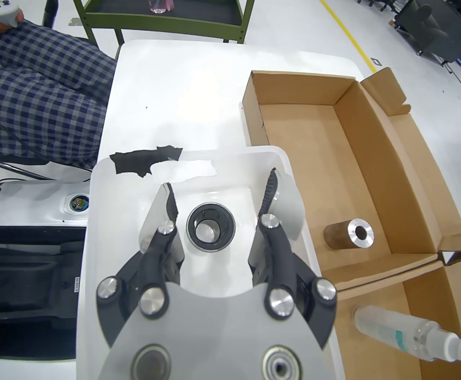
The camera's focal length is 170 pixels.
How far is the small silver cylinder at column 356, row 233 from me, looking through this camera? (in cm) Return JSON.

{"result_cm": 22.0}

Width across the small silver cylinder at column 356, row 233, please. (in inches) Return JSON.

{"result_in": 1.4}

